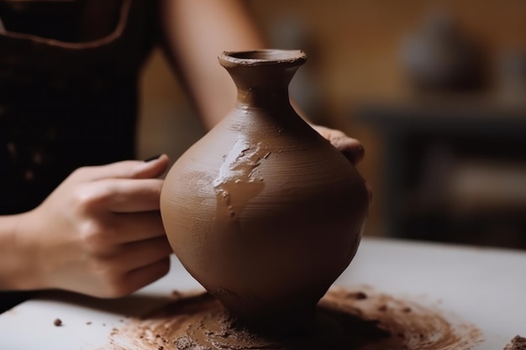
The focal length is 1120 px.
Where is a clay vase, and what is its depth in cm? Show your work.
Location: (264, 201)
Edge pixels: (259, 50), (271, 325)
Size in the image = √((271 − 259)² + (325 − 50)²) = 275 px
Actual size ≈ 20.5 cm
Depth = focal length × actual size ÷ size in the image = 1120 × 20.5 ÷ 275 = 83.5 cm
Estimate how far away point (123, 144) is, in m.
1.15
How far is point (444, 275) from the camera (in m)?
1.05
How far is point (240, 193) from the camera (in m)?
0.81
